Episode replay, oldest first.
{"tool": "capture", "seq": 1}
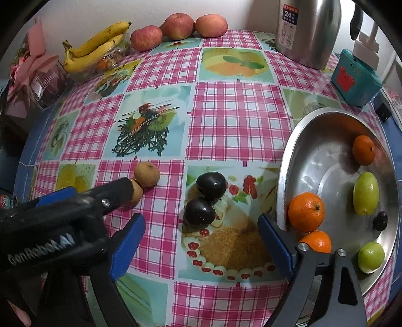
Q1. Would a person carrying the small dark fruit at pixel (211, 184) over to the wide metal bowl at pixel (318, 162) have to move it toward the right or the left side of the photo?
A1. Right

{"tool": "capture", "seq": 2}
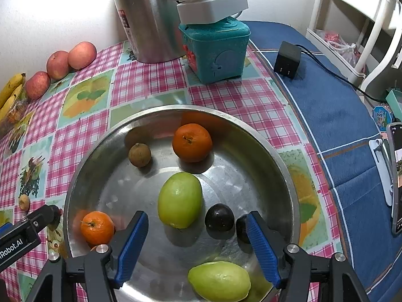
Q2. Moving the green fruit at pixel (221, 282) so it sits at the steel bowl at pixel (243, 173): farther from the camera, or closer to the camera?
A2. Farther

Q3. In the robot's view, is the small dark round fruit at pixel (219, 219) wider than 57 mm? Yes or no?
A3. No

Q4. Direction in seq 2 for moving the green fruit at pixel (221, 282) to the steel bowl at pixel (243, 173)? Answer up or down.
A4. Up

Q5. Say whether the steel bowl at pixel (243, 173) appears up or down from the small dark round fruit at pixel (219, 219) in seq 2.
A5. Up

